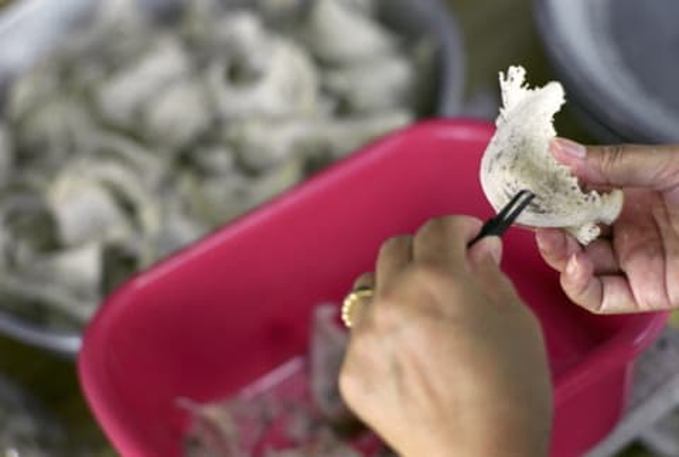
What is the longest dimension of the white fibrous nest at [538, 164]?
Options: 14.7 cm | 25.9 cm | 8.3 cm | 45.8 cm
8.3 cm
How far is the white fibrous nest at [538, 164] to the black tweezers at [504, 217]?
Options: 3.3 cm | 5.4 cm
3.3 cm
